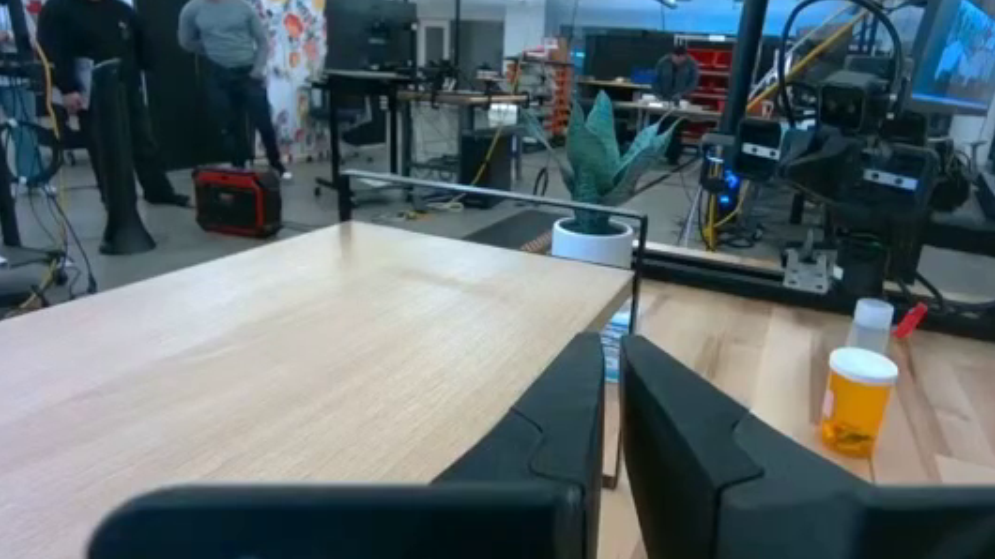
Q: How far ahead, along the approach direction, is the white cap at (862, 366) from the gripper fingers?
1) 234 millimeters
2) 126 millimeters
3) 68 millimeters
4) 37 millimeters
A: 1
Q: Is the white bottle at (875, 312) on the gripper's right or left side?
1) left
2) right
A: 2
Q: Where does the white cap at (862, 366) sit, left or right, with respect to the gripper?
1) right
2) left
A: 1
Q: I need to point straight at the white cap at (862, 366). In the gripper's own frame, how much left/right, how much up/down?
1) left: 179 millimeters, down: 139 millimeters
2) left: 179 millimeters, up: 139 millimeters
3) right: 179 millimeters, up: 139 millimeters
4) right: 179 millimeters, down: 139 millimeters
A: 4
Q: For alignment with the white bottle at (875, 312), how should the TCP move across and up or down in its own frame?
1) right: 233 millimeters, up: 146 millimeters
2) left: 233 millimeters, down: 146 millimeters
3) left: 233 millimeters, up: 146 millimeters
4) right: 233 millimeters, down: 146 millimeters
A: 4
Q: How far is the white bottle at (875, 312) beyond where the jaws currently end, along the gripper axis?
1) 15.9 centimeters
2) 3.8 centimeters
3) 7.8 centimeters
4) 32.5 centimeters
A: 4
